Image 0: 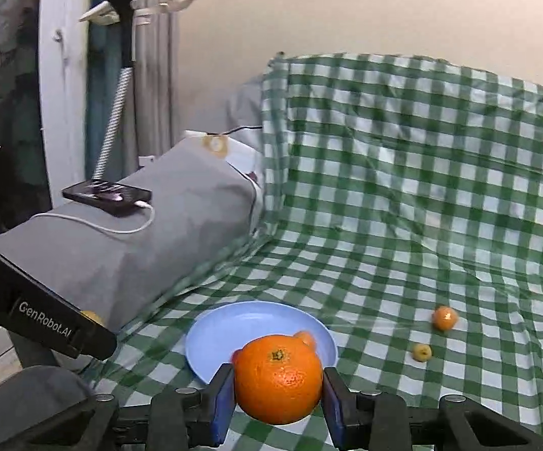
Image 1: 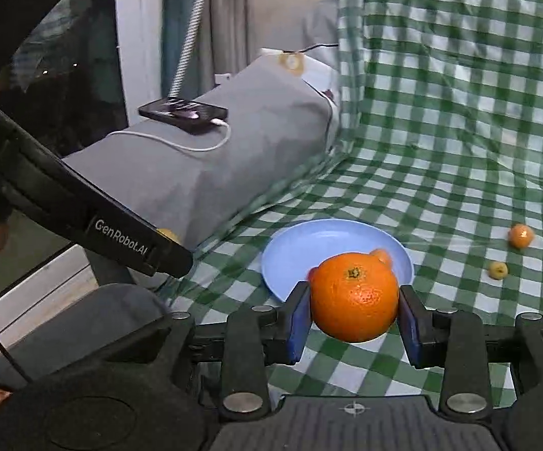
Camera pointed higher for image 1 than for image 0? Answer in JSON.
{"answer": "no"}
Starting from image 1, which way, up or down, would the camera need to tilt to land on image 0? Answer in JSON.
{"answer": "up"}
